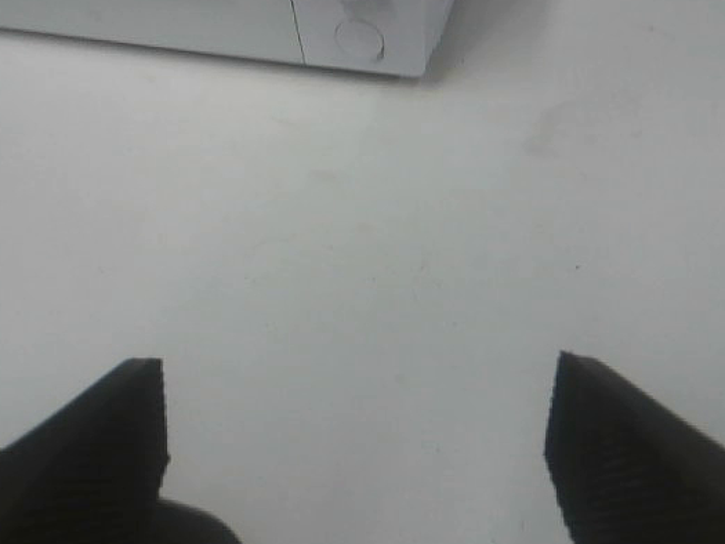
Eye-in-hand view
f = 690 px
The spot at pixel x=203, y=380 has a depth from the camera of 0.399 meters.
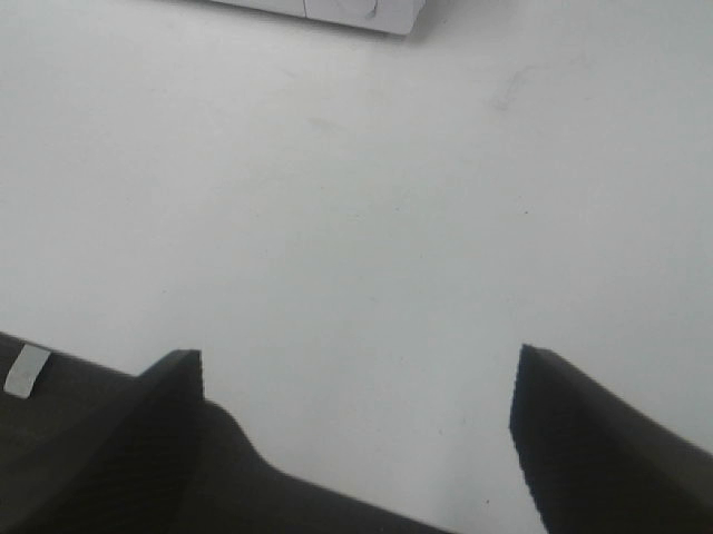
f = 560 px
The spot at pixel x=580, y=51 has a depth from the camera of 0.457 meters.
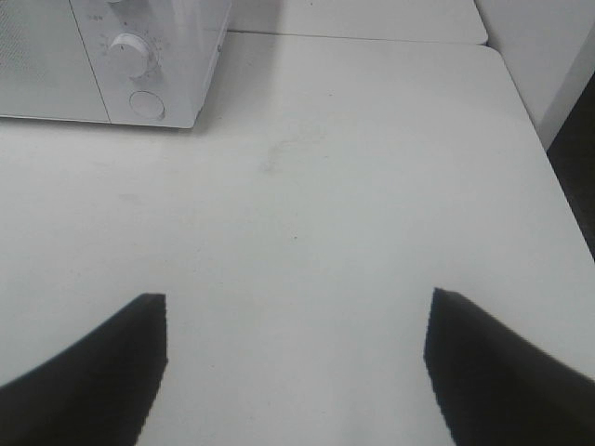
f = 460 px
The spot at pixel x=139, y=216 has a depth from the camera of 0.460 meters.
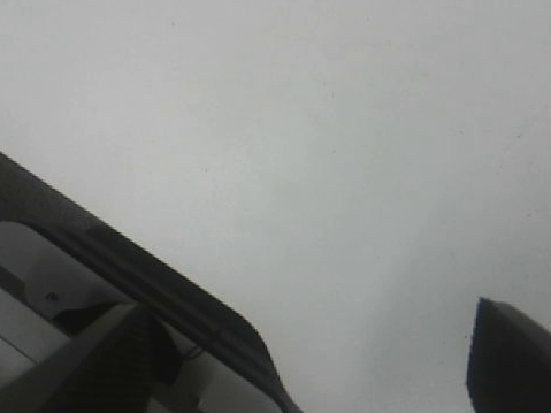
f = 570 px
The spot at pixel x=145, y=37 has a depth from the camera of 0.350 meters.
